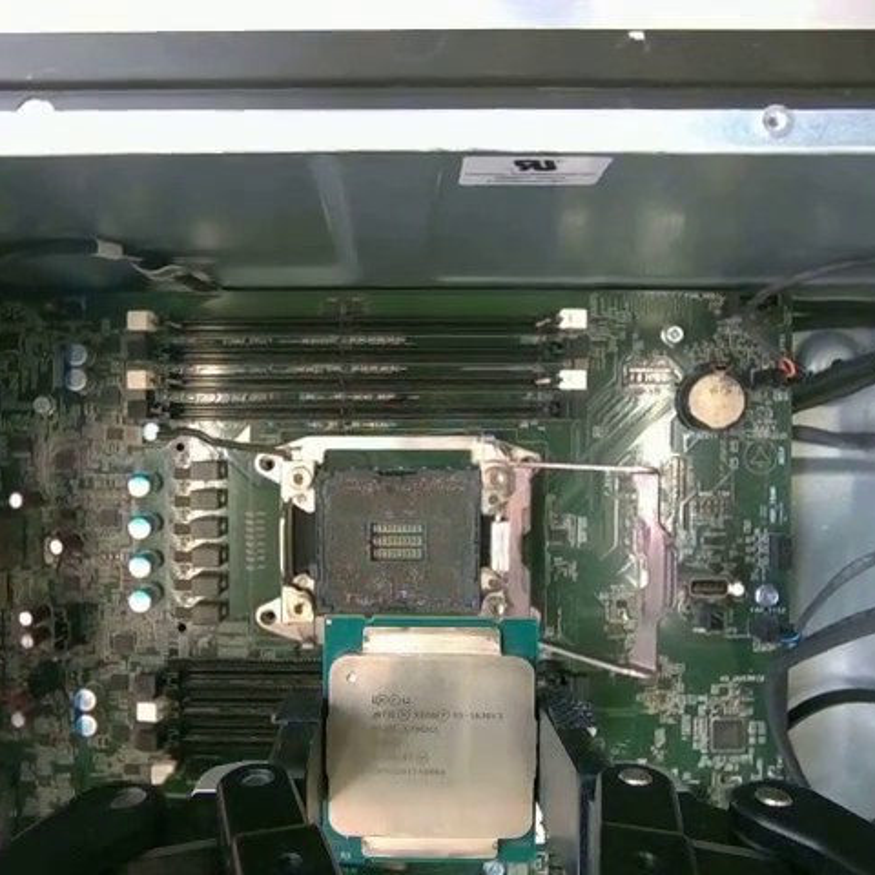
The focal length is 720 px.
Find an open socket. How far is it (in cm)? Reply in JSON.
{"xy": [387, 540], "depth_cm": 26.1}
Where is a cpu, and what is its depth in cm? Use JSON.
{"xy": [431, 748], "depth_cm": 14.7}
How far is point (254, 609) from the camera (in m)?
0.265
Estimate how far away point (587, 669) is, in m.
0.264
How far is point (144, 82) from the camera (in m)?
0.112
